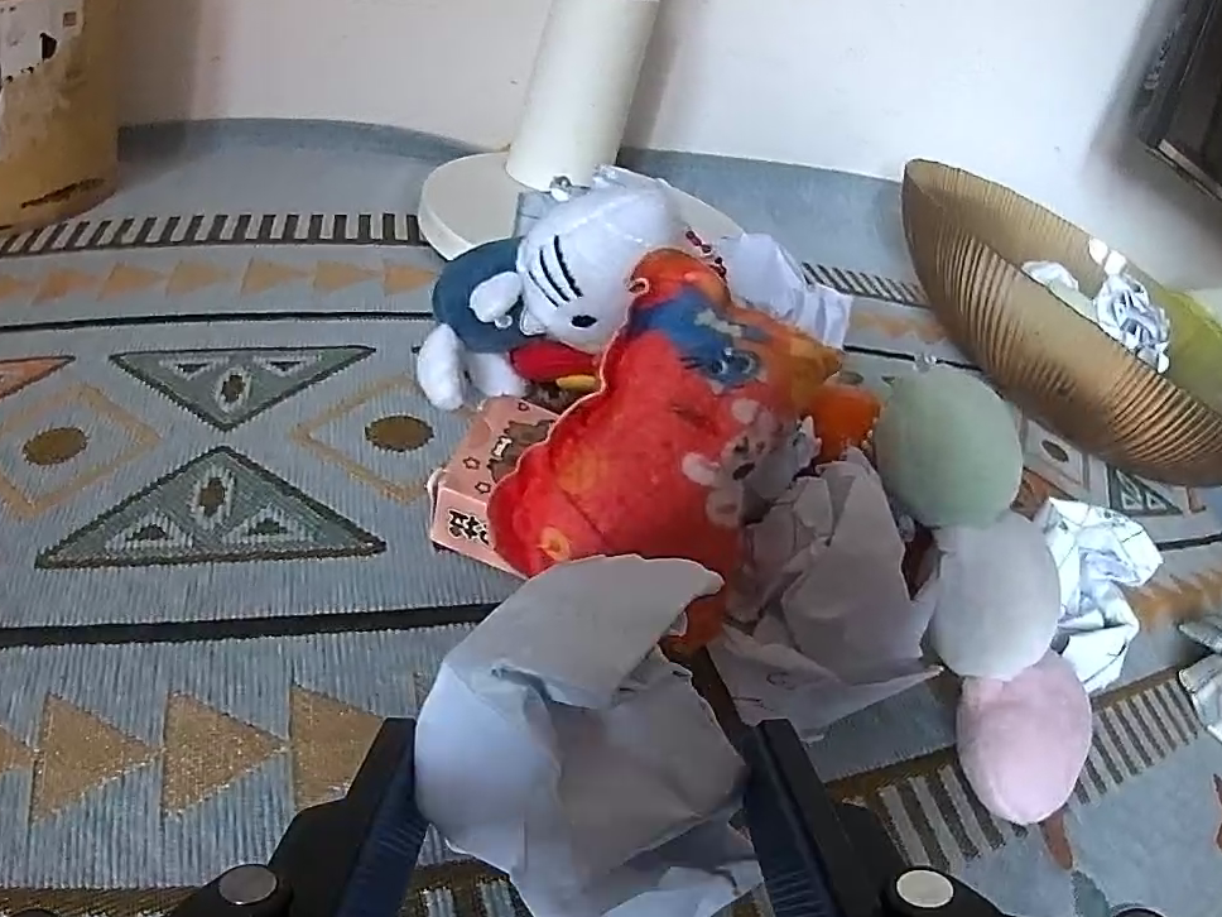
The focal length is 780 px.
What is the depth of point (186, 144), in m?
0.320
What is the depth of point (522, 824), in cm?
9.7
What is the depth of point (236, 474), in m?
0.187
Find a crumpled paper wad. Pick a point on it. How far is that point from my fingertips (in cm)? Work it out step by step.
Where the fingertips would meet: pixel (579, 741), depth ≈ 13.1 cm
Crumpled paper wad: pixel (590, 767), depth ≈ 9.9 cm
Forward = object depth - fingertip depth = 9.9 - 13.1 = -3.2 cm
Right of the fingertips ≈ 0.1 cm
Down from the fingertips ≈ -0.5 cm
Distance = √(forward² + right² + down²) = √((-3.2)² + 0.1² + (-0.5)²) = 3.2 cm
